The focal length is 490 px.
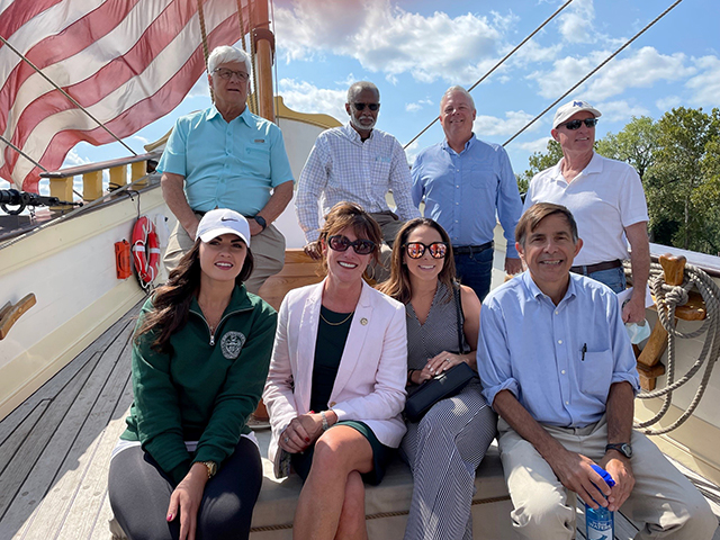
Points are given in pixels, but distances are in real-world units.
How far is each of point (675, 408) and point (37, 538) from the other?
117 inches

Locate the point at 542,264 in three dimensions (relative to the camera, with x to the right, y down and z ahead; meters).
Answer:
(0.66, -0.02, 1.77)

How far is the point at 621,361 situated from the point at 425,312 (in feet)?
2.36

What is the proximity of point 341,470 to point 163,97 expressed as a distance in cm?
555

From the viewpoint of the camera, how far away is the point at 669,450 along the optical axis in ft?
8.41

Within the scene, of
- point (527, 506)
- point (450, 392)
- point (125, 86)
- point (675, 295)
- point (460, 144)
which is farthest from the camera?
point (125, 86)

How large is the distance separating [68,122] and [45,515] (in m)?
4.09

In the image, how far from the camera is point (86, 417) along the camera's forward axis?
8.55 ft

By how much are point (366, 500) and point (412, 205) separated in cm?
184

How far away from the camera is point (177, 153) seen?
8.00 feet

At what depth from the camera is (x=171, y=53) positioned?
18.7 ft

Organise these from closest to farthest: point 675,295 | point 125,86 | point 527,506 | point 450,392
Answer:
point 527,506
point 450,392
point 675,295
point 125,86

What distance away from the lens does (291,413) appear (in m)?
1.68

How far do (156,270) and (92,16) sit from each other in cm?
263

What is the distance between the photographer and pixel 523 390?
1.72 metres

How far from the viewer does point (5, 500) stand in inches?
76.0

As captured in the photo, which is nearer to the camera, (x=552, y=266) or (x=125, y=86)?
(x=552, y=266)

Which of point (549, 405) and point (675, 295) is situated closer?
point (549, 405)

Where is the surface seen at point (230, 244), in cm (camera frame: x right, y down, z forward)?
(-44, -9, 166)

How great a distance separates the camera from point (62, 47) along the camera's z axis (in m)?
4.36

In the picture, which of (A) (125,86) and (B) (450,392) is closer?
(B) (450,392)

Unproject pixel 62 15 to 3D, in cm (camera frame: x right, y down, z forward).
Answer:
(-260, -222, 428)

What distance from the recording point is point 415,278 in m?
2.02
